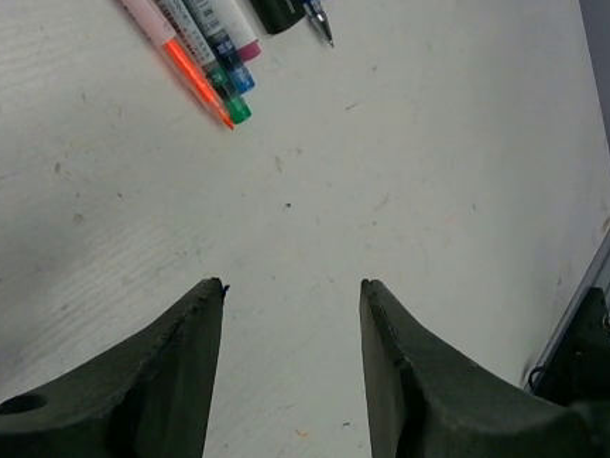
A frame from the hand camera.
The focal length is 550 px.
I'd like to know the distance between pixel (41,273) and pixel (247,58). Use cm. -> About 12.1 cm.
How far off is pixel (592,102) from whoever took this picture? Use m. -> About 0.569 m.
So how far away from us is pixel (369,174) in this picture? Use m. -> About 0.308 m.
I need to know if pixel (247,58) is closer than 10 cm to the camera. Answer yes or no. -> No.
